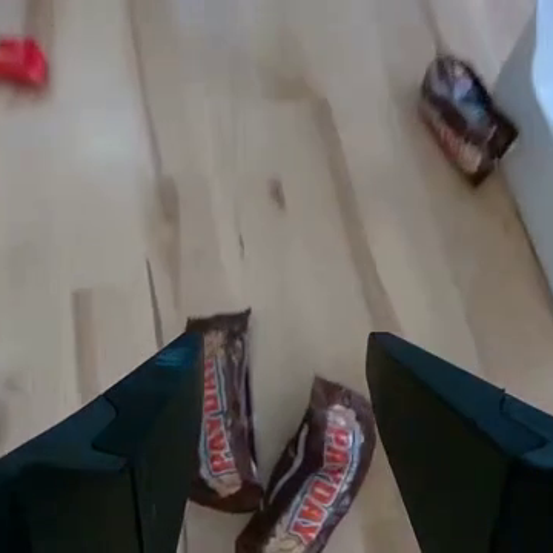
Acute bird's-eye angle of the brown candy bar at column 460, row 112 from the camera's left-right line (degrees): 77 deg
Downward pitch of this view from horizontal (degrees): 70 deg
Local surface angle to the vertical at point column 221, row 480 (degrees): 68 deg
